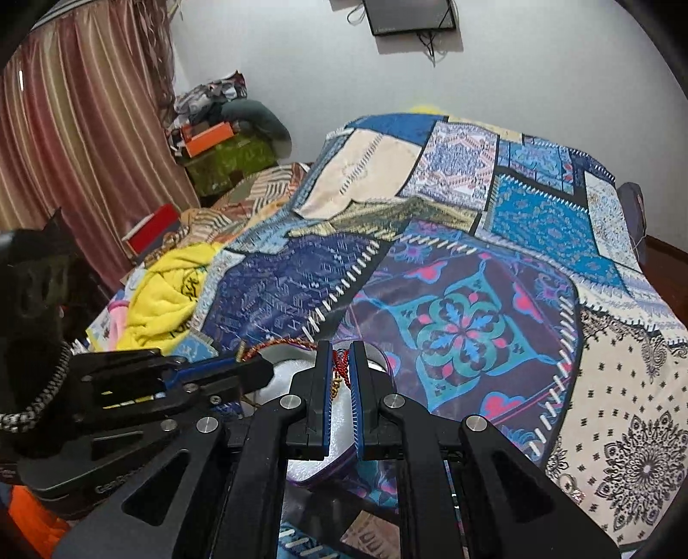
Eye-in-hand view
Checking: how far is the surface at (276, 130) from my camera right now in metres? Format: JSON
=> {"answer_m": 1.419}
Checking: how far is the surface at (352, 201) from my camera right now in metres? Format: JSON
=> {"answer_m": 0.479}
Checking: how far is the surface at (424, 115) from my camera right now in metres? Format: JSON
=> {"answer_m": 0.575}
